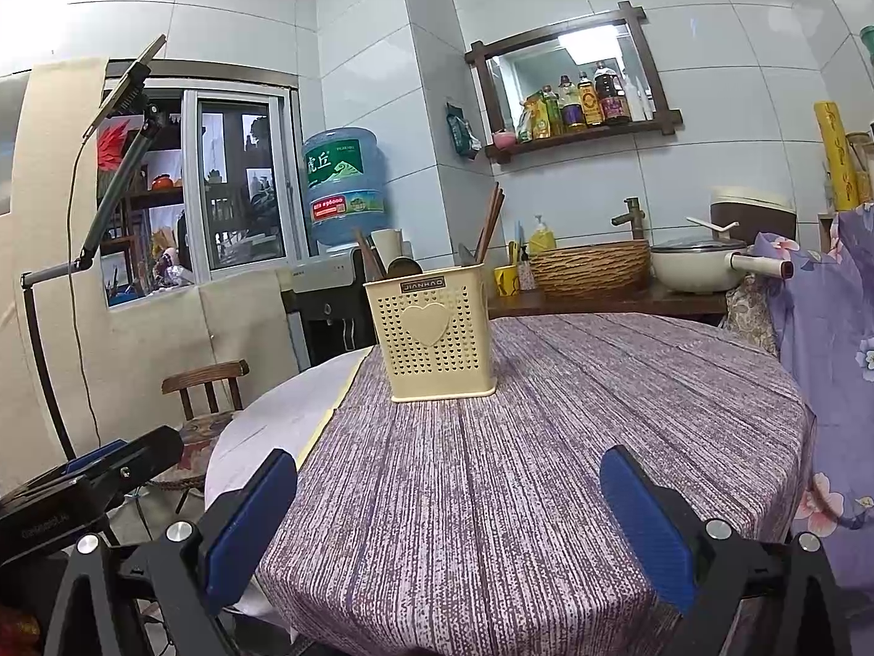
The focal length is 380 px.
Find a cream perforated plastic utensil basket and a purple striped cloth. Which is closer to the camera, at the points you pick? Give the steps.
Cream perforated plastic utensil basket: at (430, 320), depth: about 43.6 cm
Purple striped cloth: at (447, 535), depth: about 22.0 cm
Comparison: 22.0 < 43.6
Closer to the camera: purple striped cloth
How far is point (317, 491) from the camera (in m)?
0.289
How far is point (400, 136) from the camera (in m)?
1.151
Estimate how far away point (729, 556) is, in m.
0.054
